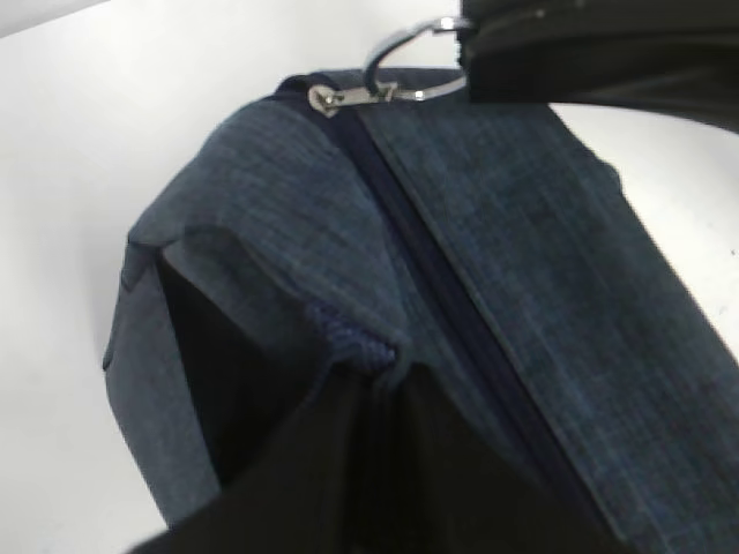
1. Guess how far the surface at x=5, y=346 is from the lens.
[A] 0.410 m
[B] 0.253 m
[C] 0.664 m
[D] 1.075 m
B
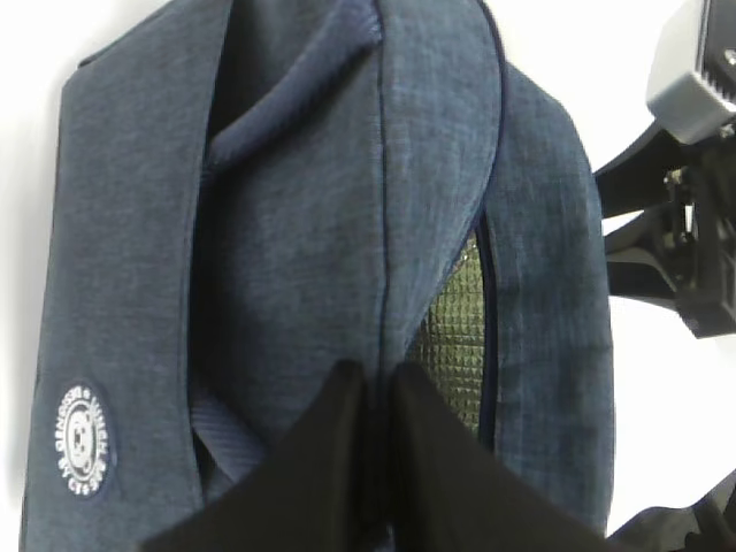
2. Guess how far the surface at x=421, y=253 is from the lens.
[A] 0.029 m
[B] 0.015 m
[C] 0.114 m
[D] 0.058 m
C
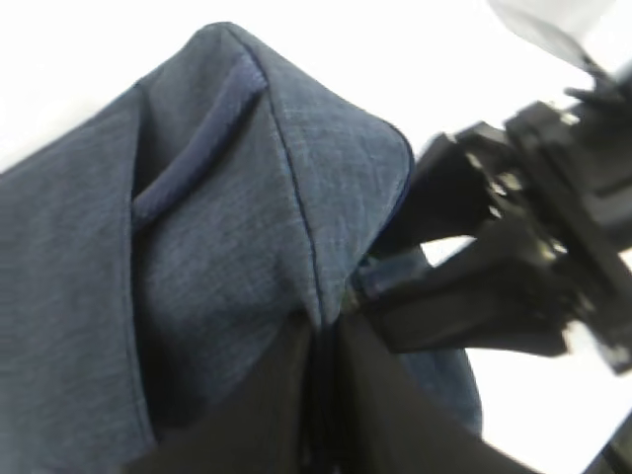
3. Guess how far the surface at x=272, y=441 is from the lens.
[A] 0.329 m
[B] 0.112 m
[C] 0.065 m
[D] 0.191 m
C
